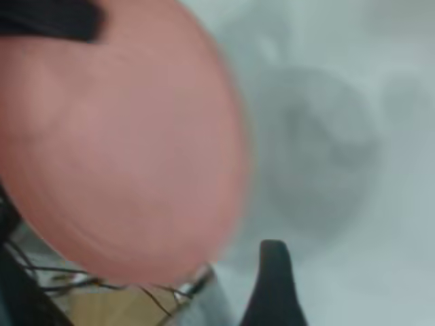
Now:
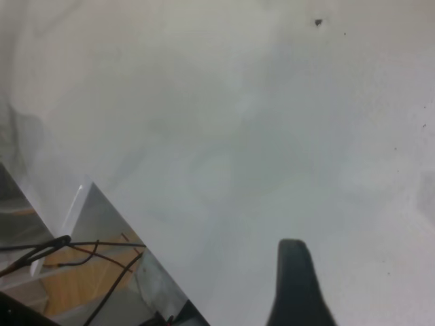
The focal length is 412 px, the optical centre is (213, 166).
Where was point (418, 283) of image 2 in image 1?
out of view
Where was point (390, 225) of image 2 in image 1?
out of view
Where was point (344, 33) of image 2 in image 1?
out of view
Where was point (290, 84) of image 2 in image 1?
out of view
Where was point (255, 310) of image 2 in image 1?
out of view
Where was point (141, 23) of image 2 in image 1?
[305, 106]
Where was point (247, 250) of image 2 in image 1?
out of view
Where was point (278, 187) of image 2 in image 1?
out of view
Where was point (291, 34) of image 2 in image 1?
out of view
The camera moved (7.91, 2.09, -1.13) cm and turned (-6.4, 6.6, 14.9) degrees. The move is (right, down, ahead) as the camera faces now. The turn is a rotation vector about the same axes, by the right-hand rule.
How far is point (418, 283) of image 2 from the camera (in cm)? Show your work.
In image 1: out of view, so can't triangulate
Depth ≈ 23.6 cm
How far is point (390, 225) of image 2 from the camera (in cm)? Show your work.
In image 1: out of view, so can't triangulate
Depth ≈ 24.3 cm
